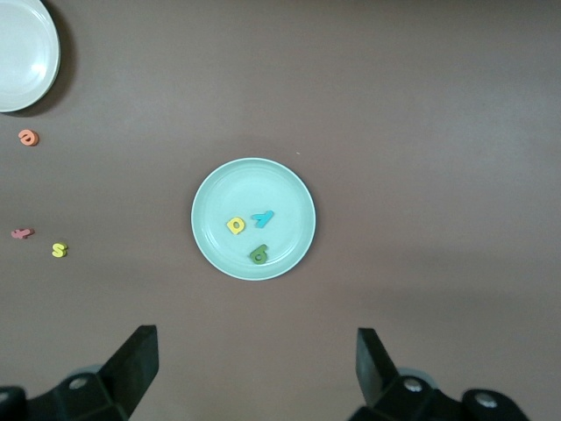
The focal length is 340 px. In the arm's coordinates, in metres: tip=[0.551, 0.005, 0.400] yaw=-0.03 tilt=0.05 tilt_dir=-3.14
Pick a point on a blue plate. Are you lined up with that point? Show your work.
Blue plate: at (248, 188)
Going straight down, the gripper lands at: (285, 219)
Offset right in the image ~ -0.060 m
Offset up in the image ~ 0.053 m
Image right, in the arm's axes = (cos(yaw), sin(yaw)) = (cos(-0.03), sin(-0.03)) = (1.000, -0.030)
Image up, in the arm's axes = (-sin(yaw), cos(yaw)) = (0.030, 1.000)
Move = offset right * image right + offset up * image up = -0.060 * (1.000, -0.030) + 0.053 * (0.030, 1.000) = (-0.058, 0.055) m
New position = tip + move = (0.551, 0.005) + (-0.058, 0.055) = (0.493, 0.060) m
Distance to move = sqrt((-0.058)**2 + 0.055**2) = 0.080 m
Lined up (within 0.02 m)? 0.080 >= 0.02, so no
